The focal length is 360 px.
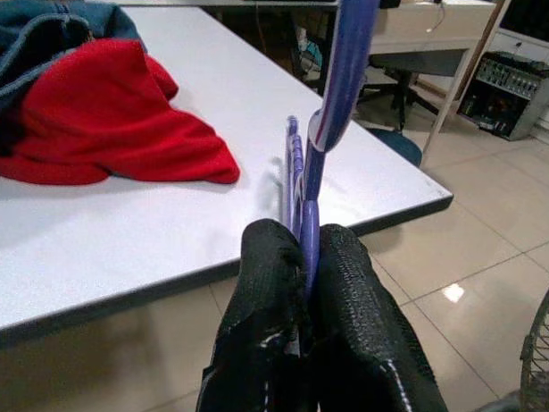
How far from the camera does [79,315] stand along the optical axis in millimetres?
189

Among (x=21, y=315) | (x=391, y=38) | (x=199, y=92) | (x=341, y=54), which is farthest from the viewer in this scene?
(x=391, y=38)

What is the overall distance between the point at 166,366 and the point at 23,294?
73.2 centimetres

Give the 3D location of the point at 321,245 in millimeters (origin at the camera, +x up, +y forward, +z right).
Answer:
(-9, 81, 11)

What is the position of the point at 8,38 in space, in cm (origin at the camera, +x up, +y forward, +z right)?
(11.8, 25.0, -18.8)

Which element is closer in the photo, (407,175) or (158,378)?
(407,175)

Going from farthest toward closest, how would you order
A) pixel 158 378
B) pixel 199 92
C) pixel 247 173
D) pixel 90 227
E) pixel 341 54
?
pixel 158 378 → pixel 199 92 → pixel 247 173 → pixel 90 227 → pixel 341 54

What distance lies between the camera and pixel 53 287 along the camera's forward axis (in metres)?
0.19

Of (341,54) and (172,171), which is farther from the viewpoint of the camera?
(172,171)

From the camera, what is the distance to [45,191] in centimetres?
25.0

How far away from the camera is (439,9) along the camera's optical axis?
104.0cm

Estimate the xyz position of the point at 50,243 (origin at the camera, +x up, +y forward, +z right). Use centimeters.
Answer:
(-2.3, 21.7, -13.7)

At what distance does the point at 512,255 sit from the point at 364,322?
134.8 centimetres

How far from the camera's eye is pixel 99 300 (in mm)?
191

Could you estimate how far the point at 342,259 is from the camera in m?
0.07

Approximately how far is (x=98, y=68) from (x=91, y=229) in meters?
0.12

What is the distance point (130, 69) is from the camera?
26.7 cm

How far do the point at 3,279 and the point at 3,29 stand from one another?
0.580 feet

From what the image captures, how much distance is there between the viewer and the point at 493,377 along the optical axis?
2.807 ft

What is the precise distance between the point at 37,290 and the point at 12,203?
0.269 ft

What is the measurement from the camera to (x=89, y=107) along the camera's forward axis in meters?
0.26

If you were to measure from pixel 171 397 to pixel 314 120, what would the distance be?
0.89 meters

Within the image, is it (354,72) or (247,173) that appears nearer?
(354,72)
